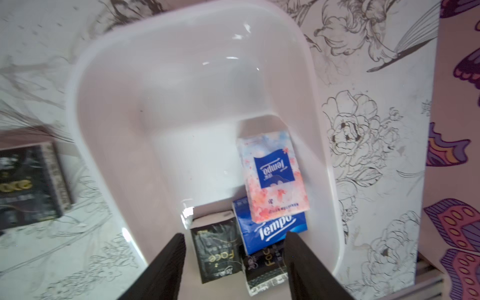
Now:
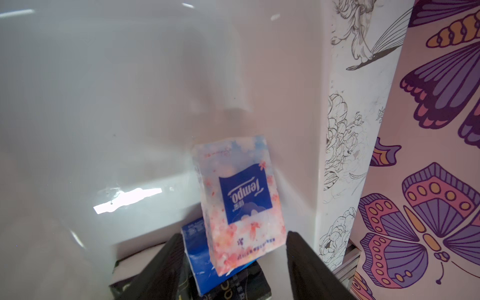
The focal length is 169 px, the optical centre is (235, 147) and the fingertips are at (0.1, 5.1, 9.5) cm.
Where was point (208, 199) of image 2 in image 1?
[247, 171]
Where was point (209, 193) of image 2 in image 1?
[248, 167]
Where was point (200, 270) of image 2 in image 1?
[245, 230]
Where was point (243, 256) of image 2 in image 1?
[273, 212]
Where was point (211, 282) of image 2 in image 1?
[255, 243]
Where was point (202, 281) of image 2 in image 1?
[247, 241]
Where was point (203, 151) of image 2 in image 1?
[243, 141]
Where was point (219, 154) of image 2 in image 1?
[253, 143]
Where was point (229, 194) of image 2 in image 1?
[261, 168]
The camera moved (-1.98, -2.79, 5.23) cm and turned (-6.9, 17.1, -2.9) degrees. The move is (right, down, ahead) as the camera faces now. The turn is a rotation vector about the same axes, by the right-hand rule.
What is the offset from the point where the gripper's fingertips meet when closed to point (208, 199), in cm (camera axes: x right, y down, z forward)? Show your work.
In image 1: (247, 171)
Lens distortion: small
With the camera's turn undone = (247, 171) rotated by (6.9, -17.1, 2.9) degrees = (195, 150)
Disparity in y = 150 - 199 = -49 px
Pixels from centre = 150 - 147 = 3 px
Depth = (focal length * move down - pixels from centre * move ahead) / disparity = (169 * (-2.79) - 3 * 5.23) / (-49) = (-471.51 - 15.69) / (-49) = -487.2 / (-49) = 9.9 cm
Right of the camera: about -1.6 cm
Down from the camera: about 2.9 cm
From the fingertips = (right, down, depth) - fingertips = (-1.6, 2.9, 9.9) - (0.1, 5.1, 9.5) = (-1.7, -2.2, 0.4) cm
If I closed now, would that point be between the fingertips? maybe
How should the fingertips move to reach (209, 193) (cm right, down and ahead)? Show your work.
In image 1: (248, 167)
Lens distortion: small
With the camera's turn undone = (248, 167) rotated by (6.9, -17.1, 2.9) degrees = (196, 146)
Disparity in y = 146 - 193 = -47 px
Pixels from centre = 146 - 147 = -1 px
Depth = (focal length * move down - pixels from centre * move ahead) / disparity = (169 * (-2.79) - (-1) * 5.23) / (-47) = (-471.51 - (-5.23)) / (-47) = -466.28 / (-47) = 9.9 cm
Right of the camera = (x - centre x) * depth / focal length = (209 - 235) * 9.9 / 169 = -1.5 cm
Down from the camera = (y - centre y) * depth / focal length = (193 - 147) * 9.9 / 169 = 2.7 cm
From the fingertips = (right, down, depth) - fingertips = (-1.5, 2.7, 9.9) - (0.1, 5.1, 9.5) = (-1.6, -2.4, 0.4) cm
If I closed now, would that point be between the fingertips? no
